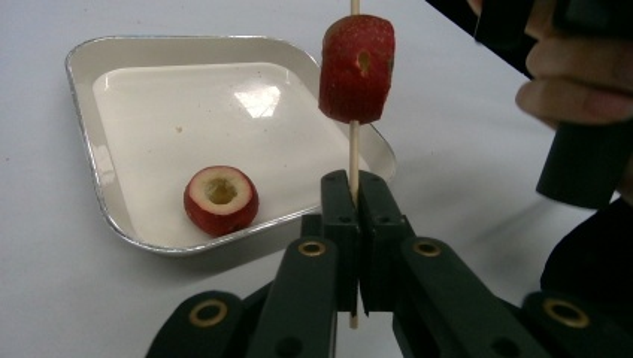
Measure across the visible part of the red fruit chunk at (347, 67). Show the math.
True size ≈ 1.7 cm
Endpoints: (321, 65), (391, 71)
Apparent size = sqrt((391 - 321)^2 + (71 - 65)^2) = 70 px
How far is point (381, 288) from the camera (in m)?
0.067
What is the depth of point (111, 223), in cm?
11.7
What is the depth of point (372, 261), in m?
0.066
